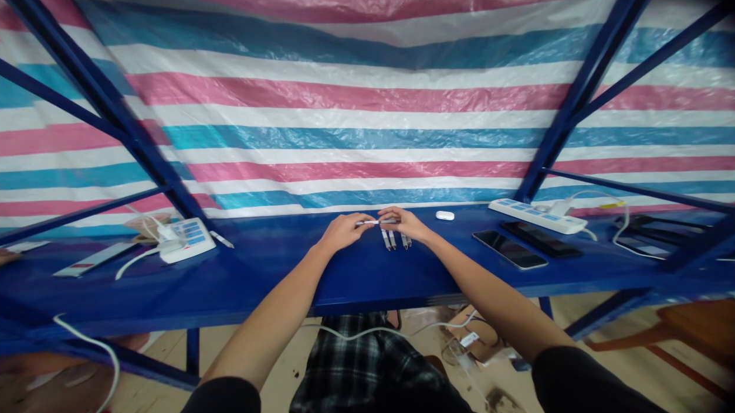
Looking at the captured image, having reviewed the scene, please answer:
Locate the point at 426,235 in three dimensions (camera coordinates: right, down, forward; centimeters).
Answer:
(12.4, 8.2, 38.9)

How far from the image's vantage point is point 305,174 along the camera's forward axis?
0.59m

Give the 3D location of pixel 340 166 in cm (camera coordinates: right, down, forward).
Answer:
(-8.8, -17.4, 59.7)

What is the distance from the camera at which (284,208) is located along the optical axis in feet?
2.15

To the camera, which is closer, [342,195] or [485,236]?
[342,195]

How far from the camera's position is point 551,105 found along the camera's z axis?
0.51m

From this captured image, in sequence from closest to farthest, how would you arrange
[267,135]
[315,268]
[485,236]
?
[315,268] → [267,135] → [485,236]

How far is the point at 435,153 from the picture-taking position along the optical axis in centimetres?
62.0

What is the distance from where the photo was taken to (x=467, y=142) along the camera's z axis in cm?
59.2

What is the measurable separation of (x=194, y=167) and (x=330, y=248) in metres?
0.55

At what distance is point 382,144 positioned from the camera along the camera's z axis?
1.873ft

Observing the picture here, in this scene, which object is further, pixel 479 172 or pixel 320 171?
pixel 479 172

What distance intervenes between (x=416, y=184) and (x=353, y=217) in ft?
1.18

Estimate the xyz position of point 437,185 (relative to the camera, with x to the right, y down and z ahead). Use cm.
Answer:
(26.0, -10.5, 69.1)

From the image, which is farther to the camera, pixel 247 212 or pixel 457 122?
pixel 247 212

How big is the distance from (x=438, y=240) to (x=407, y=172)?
359 millimetres

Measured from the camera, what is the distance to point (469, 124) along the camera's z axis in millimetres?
566

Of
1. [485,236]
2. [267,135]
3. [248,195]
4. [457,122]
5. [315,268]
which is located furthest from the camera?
[485,236]

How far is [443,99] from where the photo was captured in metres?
0.53

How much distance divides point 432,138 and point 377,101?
220 millimetres

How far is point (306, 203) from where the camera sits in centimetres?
62.6

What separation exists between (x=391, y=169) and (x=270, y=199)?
0.44m

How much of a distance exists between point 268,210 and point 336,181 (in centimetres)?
28.2
